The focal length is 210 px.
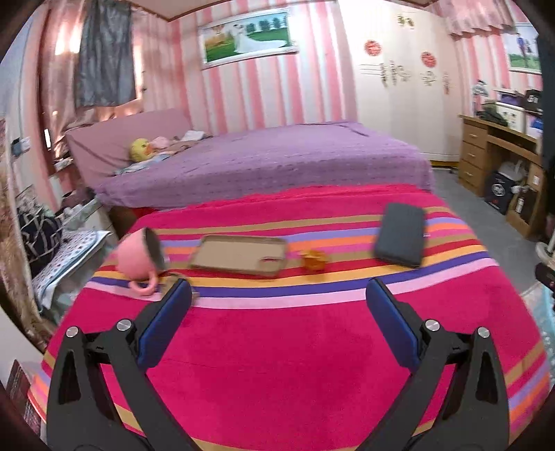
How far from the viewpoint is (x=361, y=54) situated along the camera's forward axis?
1641 mm

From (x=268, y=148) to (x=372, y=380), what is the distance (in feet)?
4.03

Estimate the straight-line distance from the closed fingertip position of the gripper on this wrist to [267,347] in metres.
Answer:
0.11

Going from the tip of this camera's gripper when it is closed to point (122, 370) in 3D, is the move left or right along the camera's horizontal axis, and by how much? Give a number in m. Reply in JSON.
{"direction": "left", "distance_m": 0.047}

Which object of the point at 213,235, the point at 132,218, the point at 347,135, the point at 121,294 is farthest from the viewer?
the point at 347,135

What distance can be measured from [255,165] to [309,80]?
2.16 m

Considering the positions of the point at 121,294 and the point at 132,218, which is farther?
the point at 132,218

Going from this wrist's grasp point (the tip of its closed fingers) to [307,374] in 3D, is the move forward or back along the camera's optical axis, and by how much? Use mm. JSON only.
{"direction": "forward", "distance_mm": 27}

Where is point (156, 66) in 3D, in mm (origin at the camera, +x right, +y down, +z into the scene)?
(-1593, -2039, 1930)

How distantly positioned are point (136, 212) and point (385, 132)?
8.152ft

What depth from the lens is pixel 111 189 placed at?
1103mm

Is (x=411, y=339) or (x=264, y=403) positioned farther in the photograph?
(x=264, y=403)

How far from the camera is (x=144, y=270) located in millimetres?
266

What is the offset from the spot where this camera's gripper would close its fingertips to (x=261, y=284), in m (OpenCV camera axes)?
(-0.020, 0.048, 0.141)

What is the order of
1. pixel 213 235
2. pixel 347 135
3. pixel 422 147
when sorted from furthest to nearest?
pixel 422 147
pixel 347 135
pixel 213 235

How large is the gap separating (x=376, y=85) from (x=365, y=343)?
247.2 centimetres

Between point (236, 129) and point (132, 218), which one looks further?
point (236, 129)

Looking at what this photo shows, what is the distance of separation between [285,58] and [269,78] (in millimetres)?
359

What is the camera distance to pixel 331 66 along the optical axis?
7.316 ft

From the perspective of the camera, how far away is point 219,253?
0.33 m

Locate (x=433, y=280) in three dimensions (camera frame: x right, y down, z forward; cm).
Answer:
(20.3, 7.8, 21.8)

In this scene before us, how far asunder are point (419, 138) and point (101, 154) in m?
3.25

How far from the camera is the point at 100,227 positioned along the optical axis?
1092 millimetres

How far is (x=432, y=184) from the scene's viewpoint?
876 millimetres

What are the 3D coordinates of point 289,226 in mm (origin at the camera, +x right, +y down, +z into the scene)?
(20, 10, 367)

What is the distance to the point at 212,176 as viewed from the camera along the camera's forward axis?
1.01 meters

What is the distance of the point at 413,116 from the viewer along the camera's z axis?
1897 millimetres
